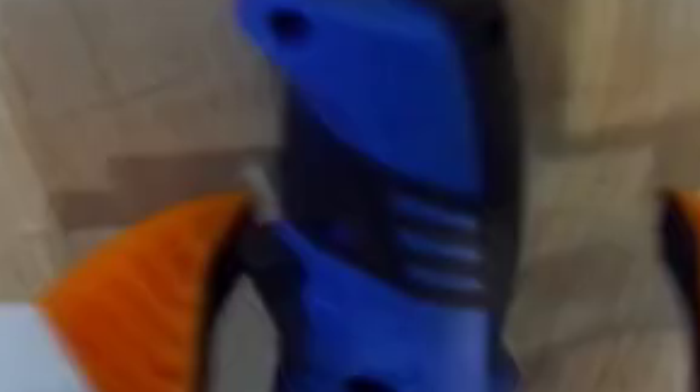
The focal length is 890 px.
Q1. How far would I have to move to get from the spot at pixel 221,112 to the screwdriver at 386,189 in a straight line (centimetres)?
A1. 5.3 cm

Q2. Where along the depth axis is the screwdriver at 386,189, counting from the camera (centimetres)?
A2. 14.7 cm

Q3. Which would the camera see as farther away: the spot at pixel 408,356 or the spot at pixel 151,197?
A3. The spot at pixel 151,197

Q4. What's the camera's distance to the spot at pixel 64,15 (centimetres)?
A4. 17.2 cm

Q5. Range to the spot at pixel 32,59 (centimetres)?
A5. 17.7 cm

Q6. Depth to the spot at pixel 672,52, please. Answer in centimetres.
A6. 18.2 cm

